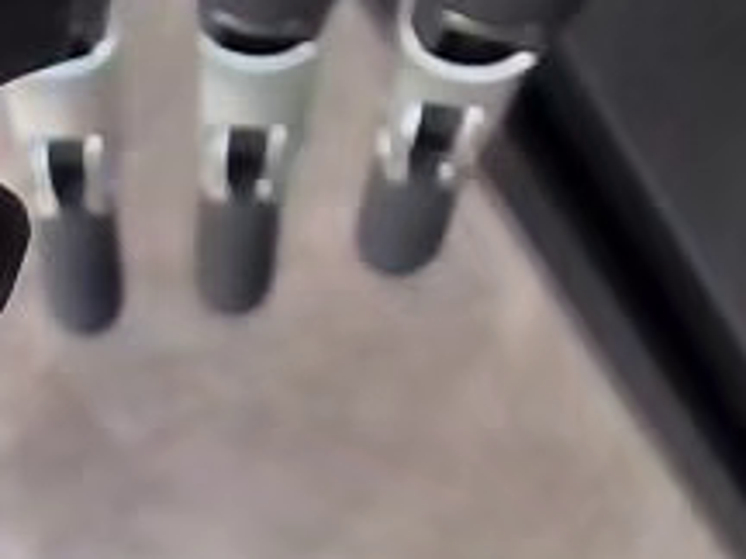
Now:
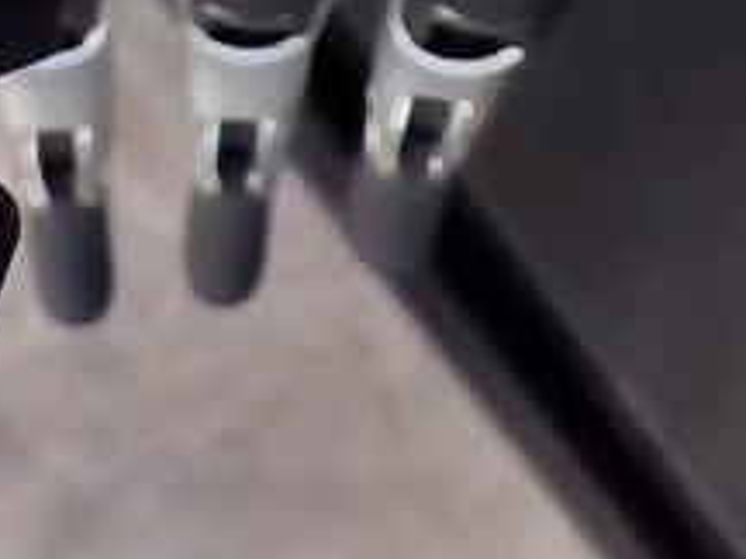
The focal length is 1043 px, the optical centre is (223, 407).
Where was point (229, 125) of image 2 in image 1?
on the gripper
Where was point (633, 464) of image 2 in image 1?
out of view
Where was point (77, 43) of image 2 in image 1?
on the gripper
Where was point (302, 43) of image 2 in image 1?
on the gripper
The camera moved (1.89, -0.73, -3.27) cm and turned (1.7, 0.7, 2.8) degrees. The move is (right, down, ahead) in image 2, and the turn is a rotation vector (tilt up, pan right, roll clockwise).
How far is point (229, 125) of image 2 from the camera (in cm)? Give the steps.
In image 1: it moves with the camera, so can't triangulate
Depth by eye ~ 15.8 cm
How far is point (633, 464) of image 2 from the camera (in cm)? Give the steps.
In image 1: out of view, so can't triangulate
Depth by eye ~ 35.2 cm
